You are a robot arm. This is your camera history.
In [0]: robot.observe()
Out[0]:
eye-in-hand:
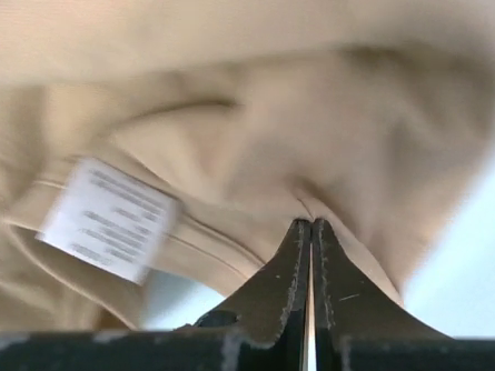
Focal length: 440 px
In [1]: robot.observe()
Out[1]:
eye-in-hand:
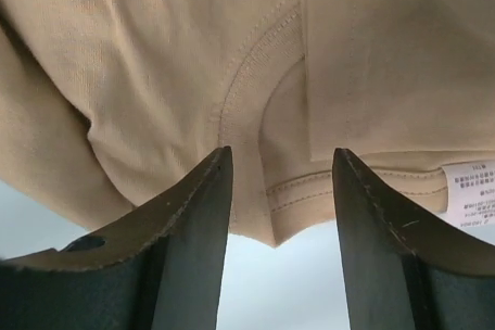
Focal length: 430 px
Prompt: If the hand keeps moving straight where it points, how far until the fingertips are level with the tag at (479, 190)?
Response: About 0.7 inches along the axis.

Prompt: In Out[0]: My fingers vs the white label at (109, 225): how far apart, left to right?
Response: For the white label at (109, 225): 2.3 inches left.

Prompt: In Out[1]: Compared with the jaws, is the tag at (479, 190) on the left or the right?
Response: Hmm, right.

